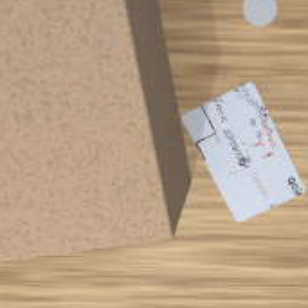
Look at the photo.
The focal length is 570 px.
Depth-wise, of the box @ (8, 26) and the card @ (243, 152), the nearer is the box.
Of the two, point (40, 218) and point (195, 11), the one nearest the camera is point (40, 218).
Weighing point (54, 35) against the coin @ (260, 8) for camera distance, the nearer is point (54, 35).
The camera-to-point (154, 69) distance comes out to 317 millimetres.
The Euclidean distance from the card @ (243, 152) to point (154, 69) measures 98 millimetres.
